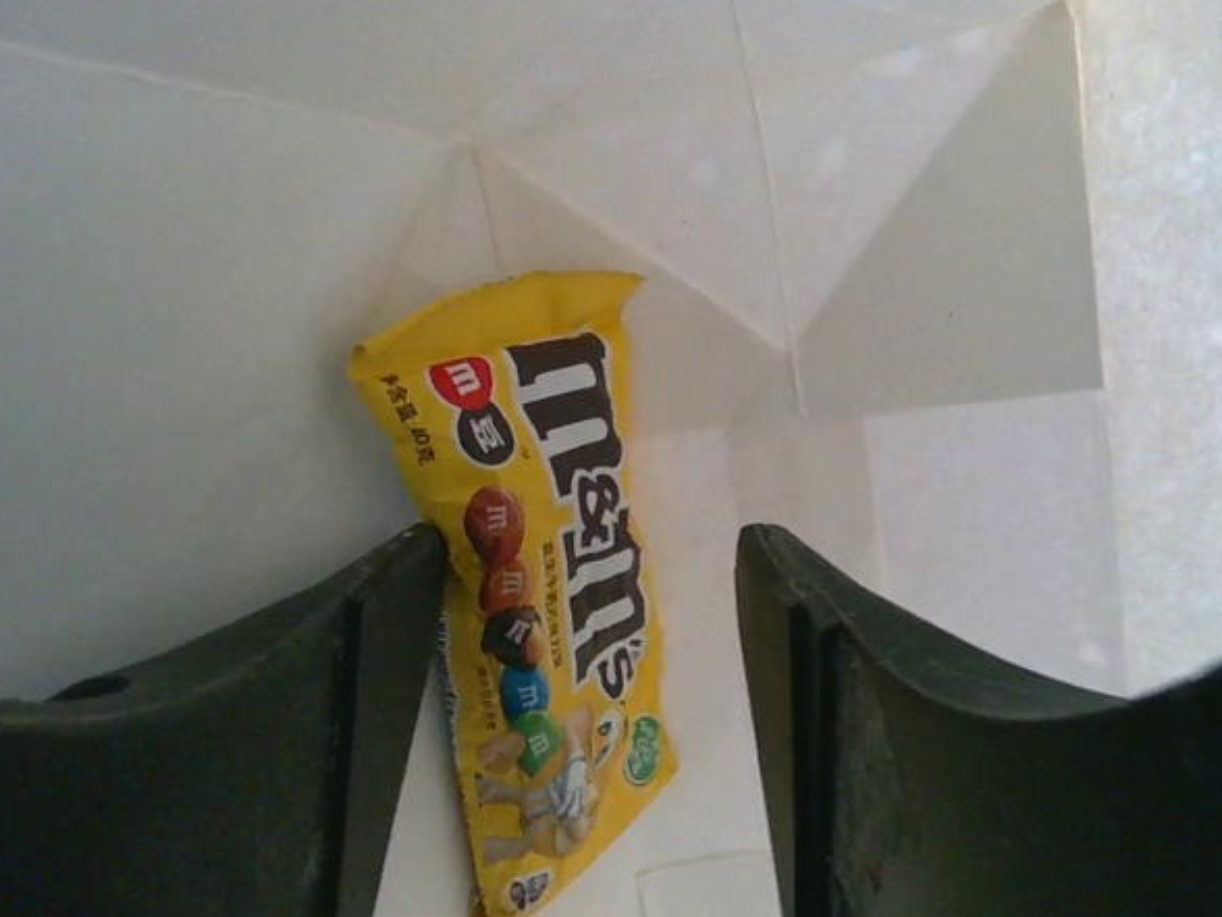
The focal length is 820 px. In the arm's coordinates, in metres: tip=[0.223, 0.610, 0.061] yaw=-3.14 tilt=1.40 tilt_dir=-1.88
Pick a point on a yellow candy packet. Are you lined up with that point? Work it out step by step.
Yellow candy packet: at (543, 624)
Going straight down, the gripper lands at: (541, 543)
Offset right in the picture: about 0.005 m
Offset up in the picture: about -0.015 m
Picture right, in the arm's axes = (cos(yaw), sin(yaw)) = (cos(-3.14), sin(-3.14)) = (-1.000, -0.002)
Picture up, in the arm's axes = (-sin(yaw), cos(yaw)) = (0.002, -1.000)
Move = offset right * picture right + offset up * picture up = 0.005 * (-1.000, -0.002) + (-0.015) * (0.002, -1.000) = (-0.005, 0.015) m
Target = tip + move = (0.223, 0.610) + (-0.005, 0.015) = (0.218, 0.625) m
Distance to move = sqrt((-0.005)^2 + 0.015^2) = 0.016 m
Lined up (within 0.02 m)? 0.016 < 0.02, so yes
